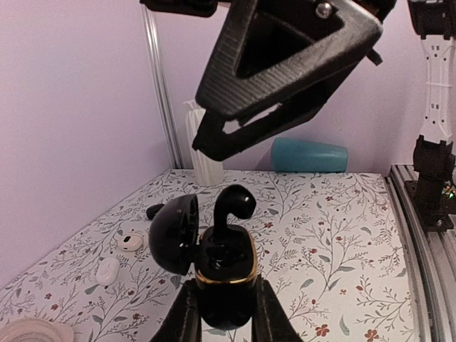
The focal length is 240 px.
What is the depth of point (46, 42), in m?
0.43
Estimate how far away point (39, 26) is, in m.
0.40
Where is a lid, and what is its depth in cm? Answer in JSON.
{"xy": [173, 231], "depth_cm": 7.6}
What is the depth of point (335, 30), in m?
0.08
